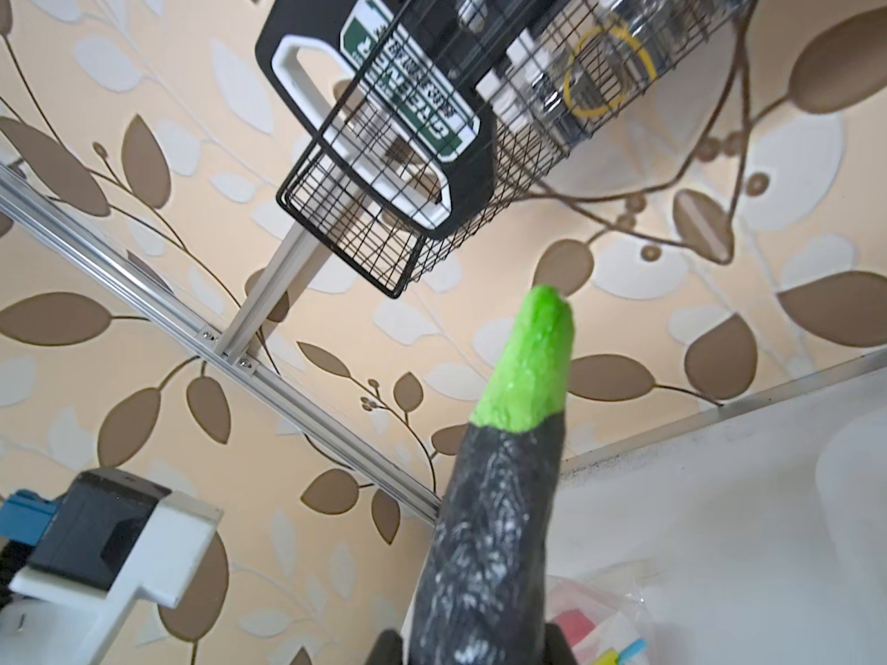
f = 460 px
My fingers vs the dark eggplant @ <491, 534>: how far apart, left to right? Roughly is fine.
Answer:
Right by 5 mm.
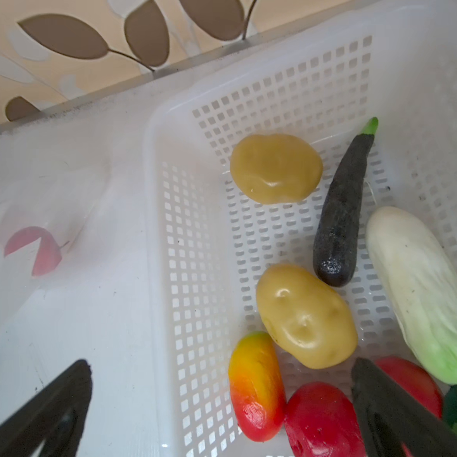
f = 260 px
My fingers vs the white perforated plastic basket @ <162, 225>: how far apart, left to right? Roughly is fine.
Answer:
Left by 50 mm.
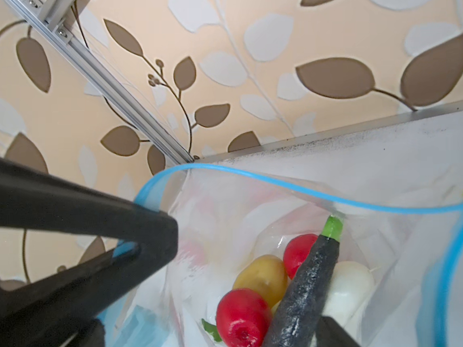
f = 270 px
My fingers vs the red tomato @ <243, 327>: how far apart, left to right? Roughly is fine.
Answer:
Right by 36 mm.
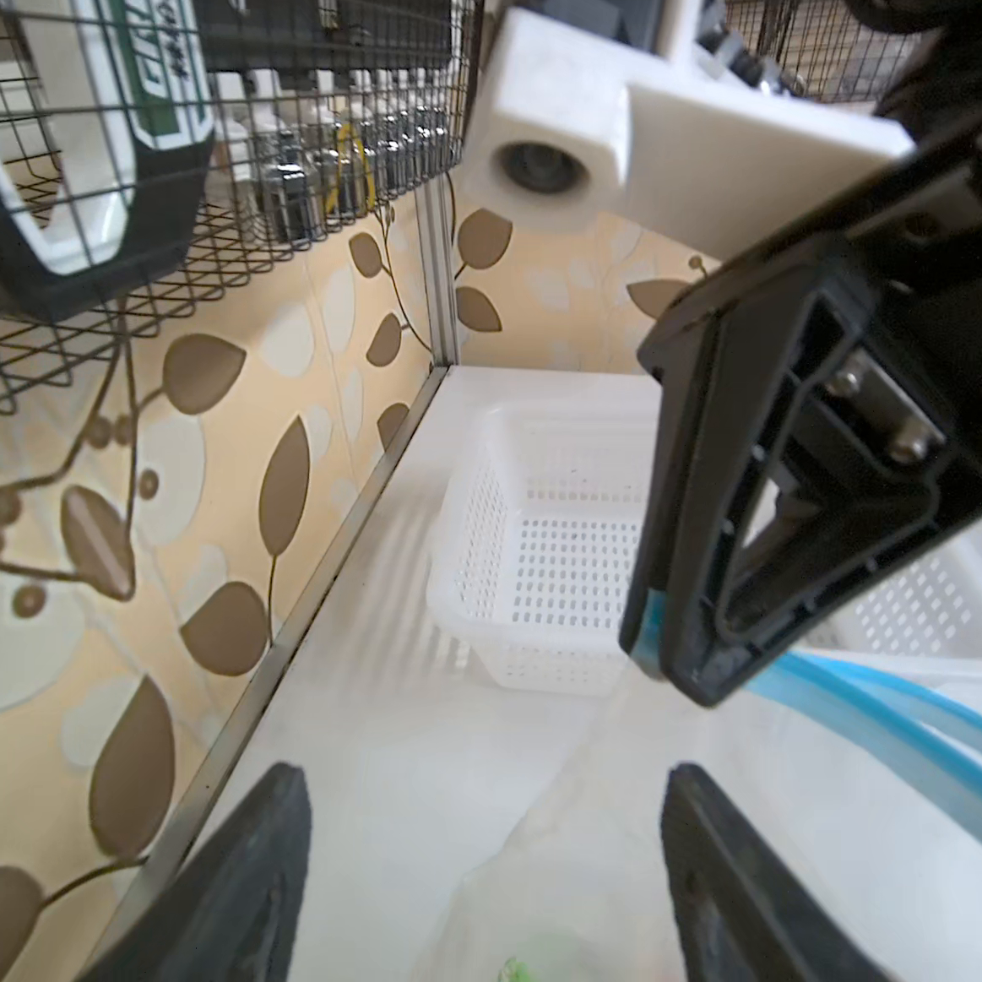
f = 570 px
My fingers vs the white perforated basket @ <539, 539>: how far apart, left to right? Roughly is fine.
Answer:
Right by 53 mm.
